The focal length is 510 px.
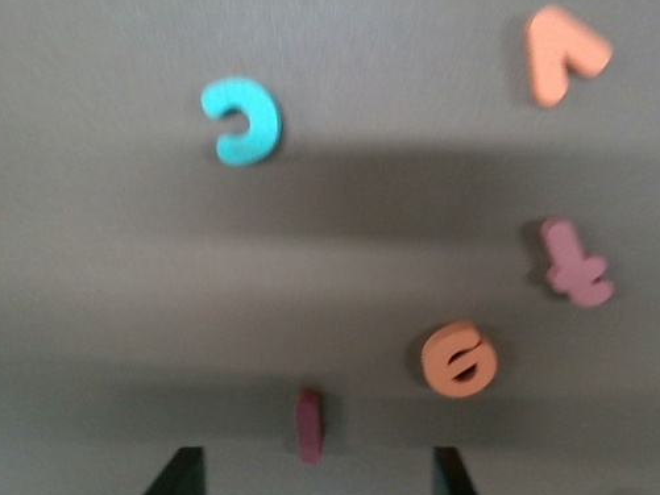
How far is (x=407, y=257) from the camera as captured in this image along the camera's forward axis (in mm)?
173

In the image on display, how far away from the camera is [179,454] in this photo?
5.78 inches

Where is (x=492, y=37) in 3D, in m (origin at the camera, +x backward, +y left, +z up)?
(-0.153, -0.048, 0.062)

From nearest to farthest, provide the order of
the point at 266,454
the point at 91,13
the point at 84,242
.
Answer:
the point at 91,13 → the point at 84,242 → the point at 266,454

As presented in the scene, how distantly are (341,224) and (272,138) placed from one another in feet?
0.118

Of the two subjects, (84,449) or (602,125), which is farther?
(84,449)

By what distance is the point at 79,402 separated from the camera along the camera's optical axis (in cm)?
19.5

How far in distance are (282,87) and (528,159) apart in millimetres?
81

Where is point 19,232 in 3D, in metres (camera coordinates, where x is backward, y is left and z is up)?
(-0.177, 0.105, 0.005)

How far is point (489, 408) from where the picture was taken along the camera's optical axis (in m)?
0.189

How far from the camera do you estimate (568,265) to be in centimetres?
16.4

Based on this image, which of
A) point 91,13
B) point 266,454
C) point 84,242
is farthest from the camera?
point 266,454

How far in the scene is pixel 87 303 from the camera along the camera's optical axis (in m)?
0.183

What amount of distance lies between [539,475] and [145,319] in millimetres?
165

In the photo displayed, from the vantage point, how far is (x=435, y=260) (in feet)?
0.567

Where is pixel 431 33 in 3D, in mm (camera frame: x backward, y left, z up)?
(-153, -30, 63)

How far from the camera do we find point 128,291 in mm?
181

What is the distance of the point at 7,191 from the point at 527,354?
0.617 feet

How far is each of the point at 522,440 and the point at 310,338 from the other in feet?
0.304

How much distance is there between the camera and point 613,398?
18.5 centimetres

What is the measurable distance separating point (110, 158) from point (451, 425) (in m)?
0.154

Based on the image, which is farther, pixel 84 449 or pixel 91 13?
pixel 84 449

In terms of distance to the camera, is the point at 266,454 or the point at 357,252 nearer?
the point at 357,252
